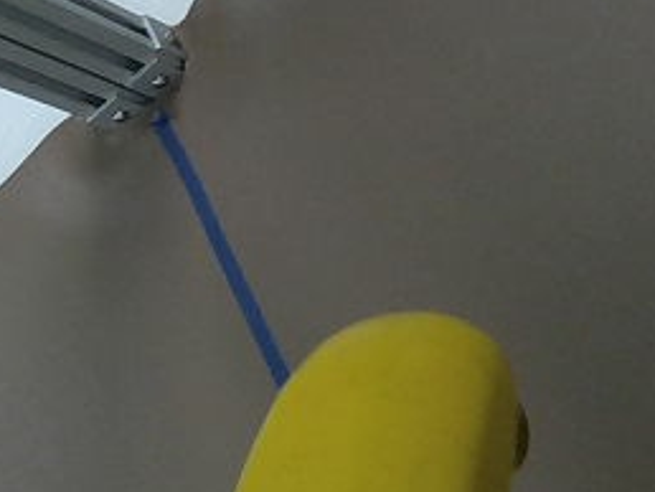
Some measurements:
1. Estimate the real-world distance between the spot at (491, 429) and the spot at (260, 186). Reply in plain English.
I'd say 45.2 cm.
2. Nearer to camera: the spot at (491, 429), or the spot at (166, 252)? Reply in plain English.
The spot at (491, 429) is closer to the camera.
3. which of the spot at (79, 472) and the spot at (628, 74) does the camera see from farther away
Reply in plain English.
Probably the spot at (79, 472).
